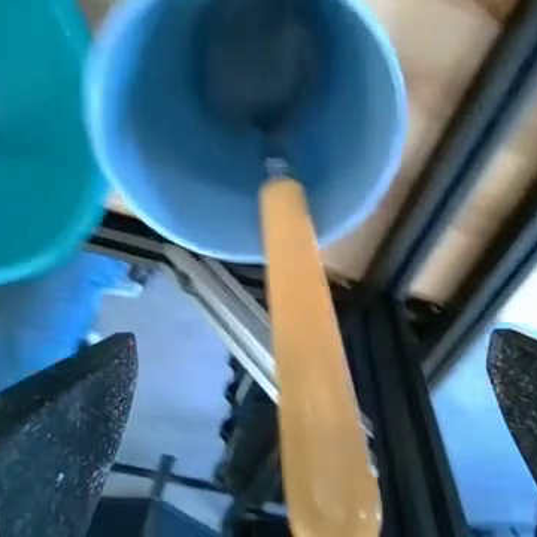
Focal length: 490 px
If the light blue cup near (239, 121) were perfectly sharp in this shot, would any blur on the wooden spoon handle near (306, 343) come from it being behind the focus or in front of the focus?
in front of the focus
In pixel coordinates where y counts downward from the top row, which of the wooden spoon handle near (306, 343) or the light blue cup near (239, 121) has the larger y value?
the wooden spoon handle
